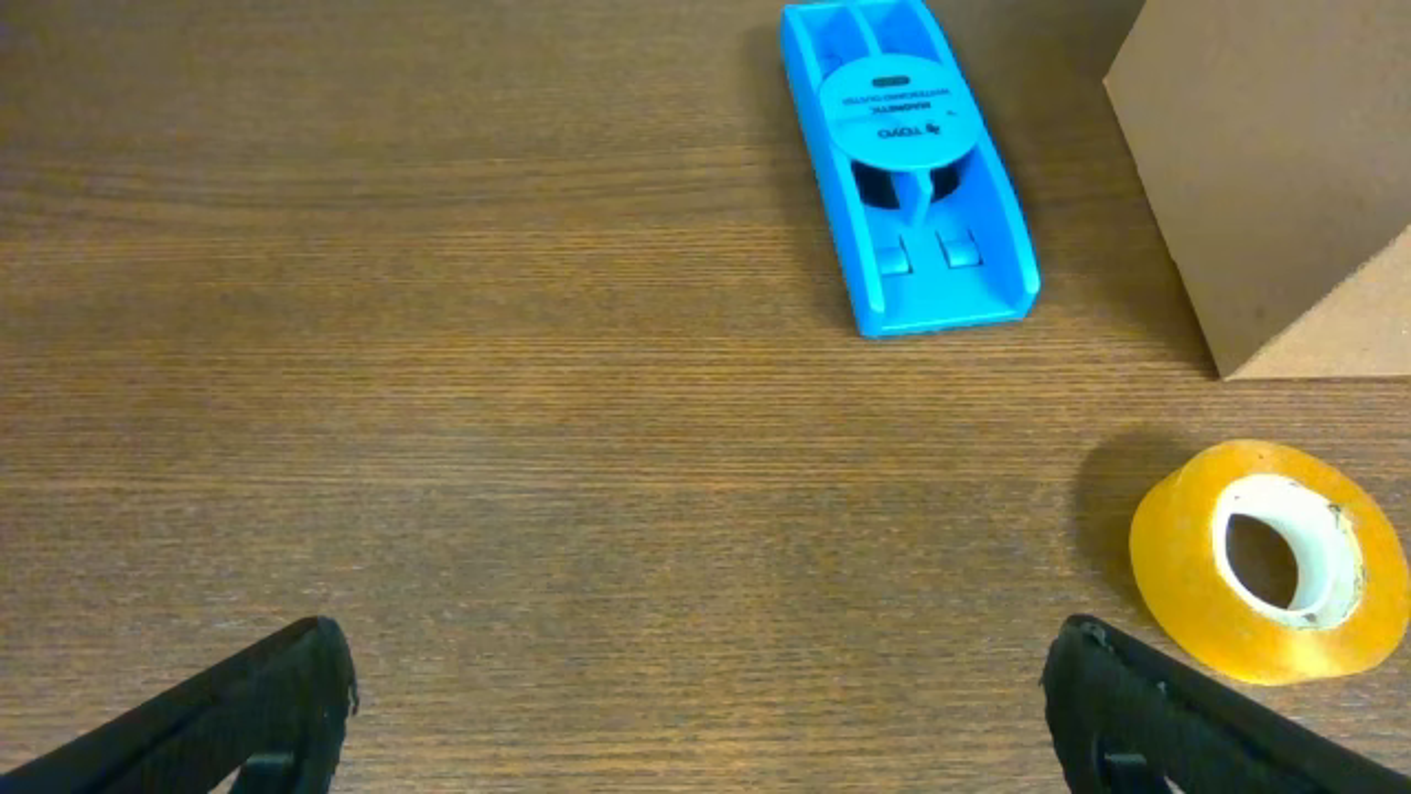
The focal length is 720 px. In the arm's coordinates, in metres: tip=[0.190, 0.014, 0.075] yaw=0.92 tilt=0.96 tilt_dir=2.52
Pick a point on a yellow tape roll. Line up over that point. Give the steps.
Yellow tape roll: pixel (1326, 638)
Where the gripper would land: (717, 715)
Error right in the picture ≈ 0.138 m
Error up in the picture ≈ 0.014 m
Picture right, in the arm's axes = (cos(yaw), sin(yaw)) = (cos(0.92), sin(0.92)) = (0.606, 0.796)
Picture up, in the arm's axes = (-sin(yaw), cos(yaw)) = (-0.796, 0.606)
Move = error right * picture right + error up * picture up = 0.138 * (0.606, 0.796) + 0.014 * (-0.796, 0.606) = (0.072, 0.118) m
Target = tip + move = (0.190, 0.014) + (0.072, 0.118) = (0.262, 0.132) m
Length of the move = sqrt(0.072^2 + 0.118^2) = 0.138 m
Lined up before the move (within 0.02 m)? 0.138 >= 0.02, so no
